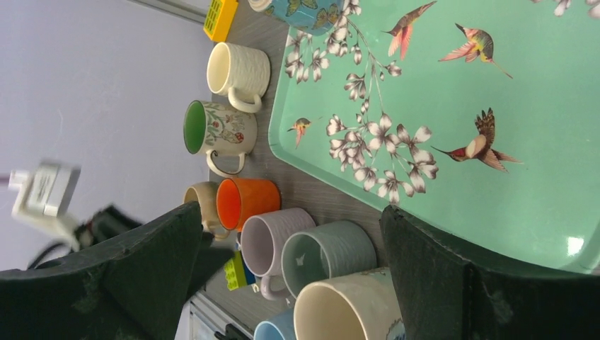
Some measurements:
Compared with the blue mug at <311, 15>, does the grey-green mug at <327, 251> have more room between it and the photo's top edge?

Yes.

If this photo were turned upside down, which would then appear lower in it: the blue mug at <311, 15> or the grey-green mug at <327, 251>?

The blue mug.

